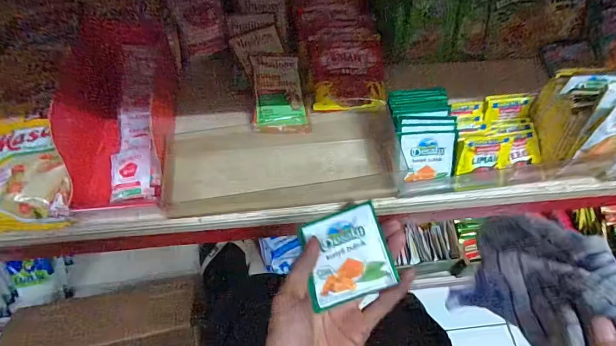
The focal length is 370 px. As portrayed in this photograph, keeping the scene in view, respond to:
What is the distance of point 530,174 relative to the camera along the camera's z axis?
51.4cm

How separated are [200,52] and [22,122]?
0.872 feet

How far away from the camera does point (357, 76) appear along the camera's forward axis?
0.580 meters

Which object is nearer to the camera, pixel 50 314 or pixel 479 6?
pixel 479 6

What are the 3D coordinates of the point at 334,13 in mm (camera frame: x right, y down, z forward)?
(44, -270, 618)

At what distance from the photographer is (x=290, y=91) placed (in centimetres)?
56.3

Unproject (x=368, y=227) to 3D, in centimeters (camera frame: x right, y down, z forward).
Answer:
(5.5, 5.0, 33.3)

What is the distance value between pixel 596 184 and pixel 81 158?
0.708 m

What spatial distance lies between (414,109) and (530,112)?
182 mm

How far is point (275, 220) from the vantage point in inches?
18.86

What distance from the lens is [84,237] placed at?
463 mm

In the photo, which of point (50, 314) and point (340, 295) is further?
point (50, 314)

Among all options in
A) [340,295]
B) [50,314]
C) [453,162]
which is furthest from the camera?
[50,314]

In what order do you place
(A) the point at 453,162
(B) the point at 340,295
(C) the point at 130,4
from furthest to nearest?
1. (C) the point at 130,4
2. (A) the point at 453,162
3. (B) the point at 340,295

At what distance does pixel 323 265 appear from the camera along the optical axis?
1.083ft

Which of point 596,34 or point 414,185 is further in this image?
point 596,34

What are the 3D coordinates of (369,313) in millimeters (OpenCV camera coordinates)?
(54, 124, 321)

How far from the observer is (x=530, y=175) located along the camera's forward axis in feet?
1.684

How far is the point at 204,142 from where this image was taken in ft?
1.683

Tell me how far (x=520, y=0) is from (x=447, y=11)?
0.141 metres

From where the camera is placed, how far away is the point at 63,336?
0.701 meters

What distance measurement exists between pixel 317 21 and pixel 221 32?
16.2 centimetres

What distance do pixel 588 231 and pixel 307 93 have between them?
77.5 cm
